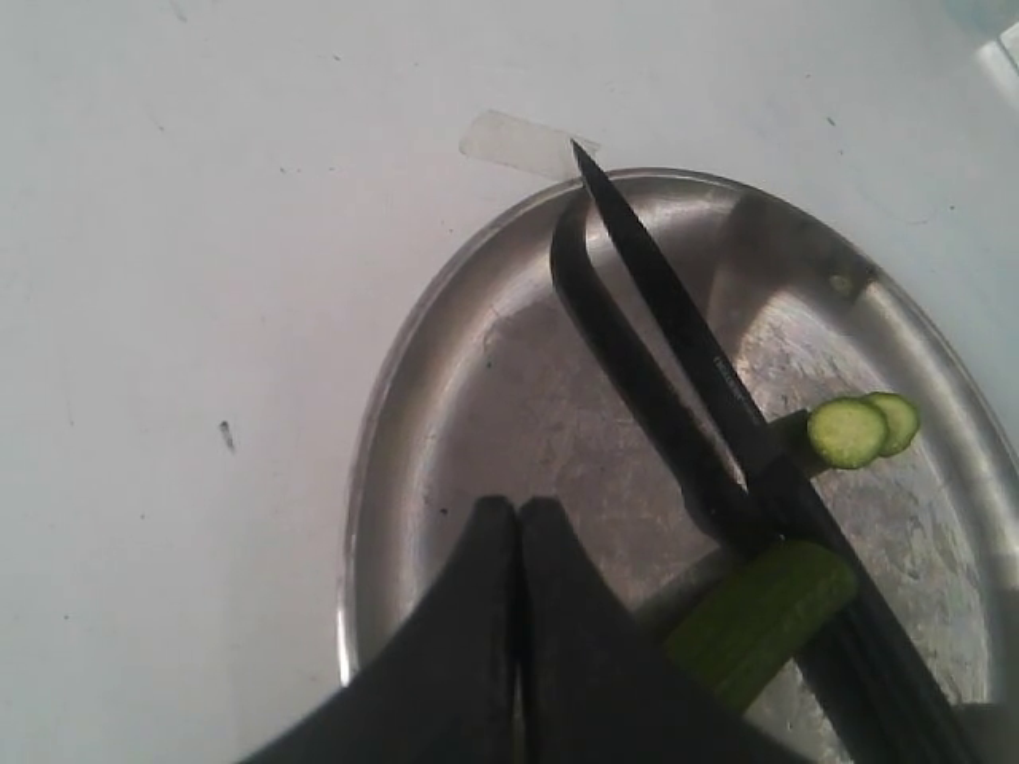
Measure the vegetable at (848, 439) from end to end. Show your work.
Real size ≈ 2.2 cm
Edges: (848, 398), (848, 468)
Size in pixels = 468 - 398 = 70 px
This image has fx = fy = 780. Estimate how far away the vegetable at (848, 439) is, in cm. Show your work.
Depth = focal length · real size / size in pixels = 780 · 2.2 / 70 = 24.5 cm
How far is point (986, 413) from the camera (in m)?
0.28
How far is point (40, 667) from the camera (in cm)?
15.4
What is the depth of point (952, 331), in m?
0.33
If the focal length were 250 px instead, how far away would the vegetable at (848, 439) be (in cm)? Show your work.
Depth = focal length · real size / size in pixels = 250 · 2.2 / 70 = 7.9 cm
